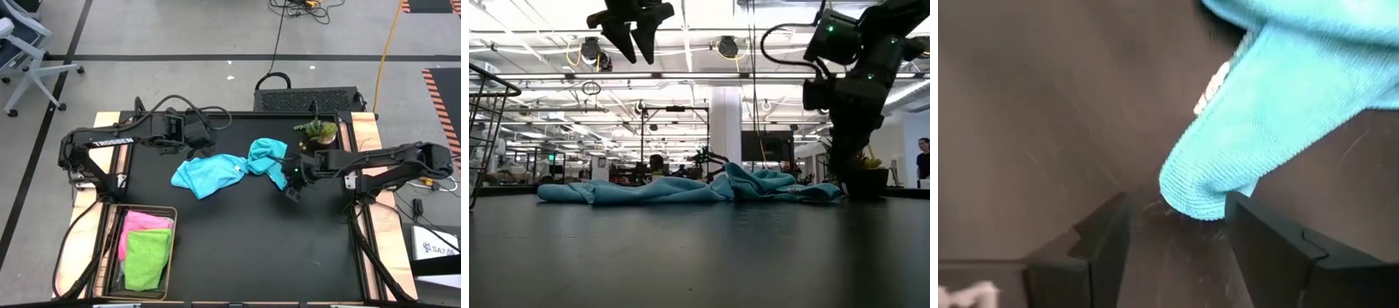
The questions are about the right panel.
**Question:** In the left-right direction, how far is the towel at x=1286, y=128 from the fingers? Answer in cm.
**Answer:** right 6

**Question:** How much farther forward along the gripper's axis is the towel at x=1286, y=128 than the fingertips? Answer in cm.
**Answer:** 4

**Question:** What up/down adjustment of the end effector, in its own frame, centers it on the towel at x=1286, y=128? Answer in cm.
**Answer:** up 2

